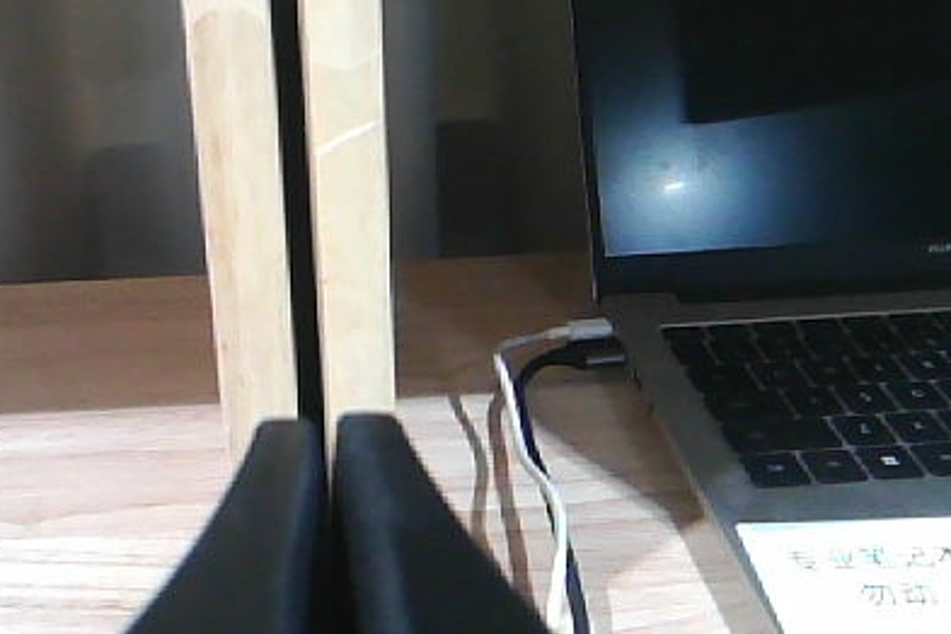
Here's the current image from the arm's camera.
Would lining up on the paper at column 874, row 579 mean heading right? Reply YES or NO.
YES
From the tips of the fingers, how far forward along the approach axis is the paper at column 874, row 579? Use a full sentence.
Counting only the direction the gripper points, the paper at column 874, row 579 is ahead of the jaw tips by 18.4 cm.
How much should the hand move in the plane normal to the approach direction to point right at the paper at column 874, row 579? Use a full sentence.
It's 16.7 cm to the right and 16.3 cm down in the gripper's frame.
